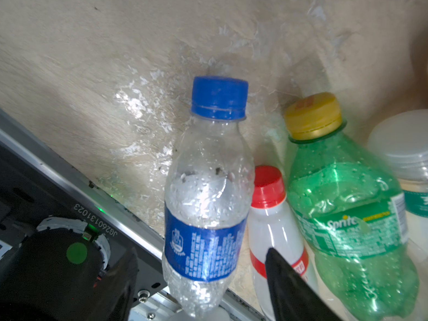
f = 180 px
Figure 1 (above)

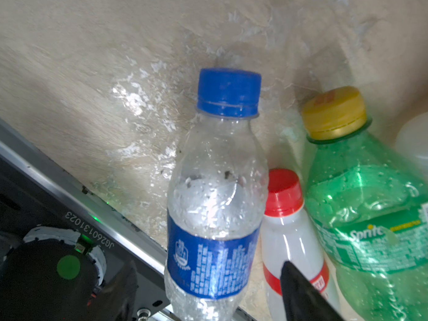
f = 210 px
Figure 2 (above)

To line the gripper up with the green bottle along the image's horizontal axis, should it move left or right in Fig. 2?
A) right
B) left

A)

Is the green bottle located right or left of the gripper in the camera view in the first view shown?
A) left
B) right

B)

